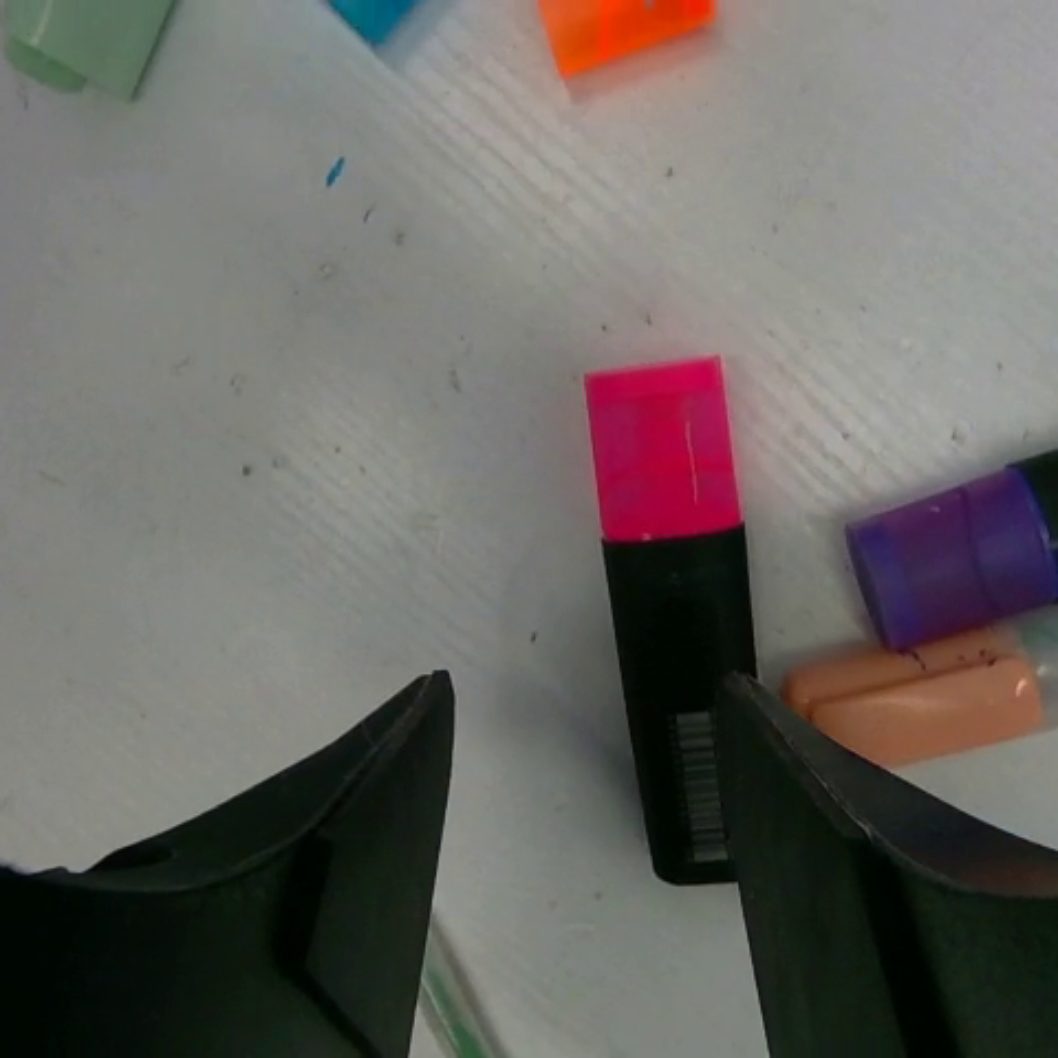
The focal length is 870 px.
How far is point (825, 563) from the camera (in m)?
0.174
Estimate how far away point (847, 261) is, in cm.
16.5
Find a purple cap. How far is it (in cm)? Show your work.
Position in the image: (948, 563)
Endpoints: (865, 594), (1045, 530)
Apparent size = sqrt((1045 - 865)^2 + (594 - 530)^2) = 191 px
Actual size: about 3.3 cm
Distance from the camera = focal length * actual size / apparent size = 870 * 3.3 / 191 = 15.0 cm
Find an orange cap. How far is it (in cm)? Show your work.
Position in the image: (962, 693)
Endpoints: (902, 653), (925, 756)
Apparent size = sqrt((925 - 902)^2 + (756 - 653)^2) = 106 px
Actual size: about 1.9 cm
Distance from the camera = focal length * actual size / apparent size = 870 * 1.9 / 106 = 15.6 cm
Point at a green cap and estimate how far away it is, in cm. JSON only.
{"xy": [71, 45], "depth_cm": 15.7}
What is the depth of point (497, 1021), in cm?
19.8
